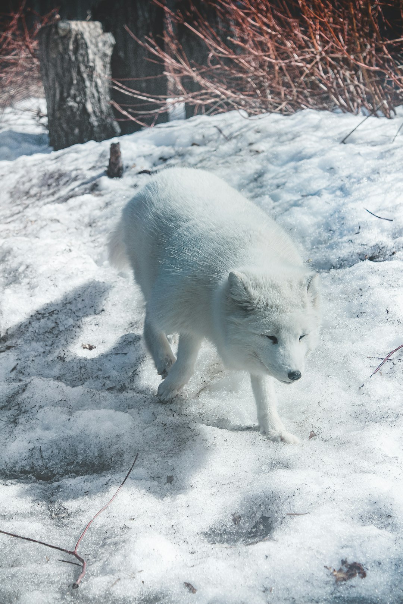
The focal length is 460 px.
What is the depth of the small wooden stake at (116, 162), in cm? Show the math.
Endpoints: (115, 143), (114, 177)
True size ≈ 34.7 cm
Apparent size = √((115 − 114)² + (177 − 143)²) = 34 px
Depth = focal length × true size / apparent size = 460 × 34.7 / 34 = 469.5 cm
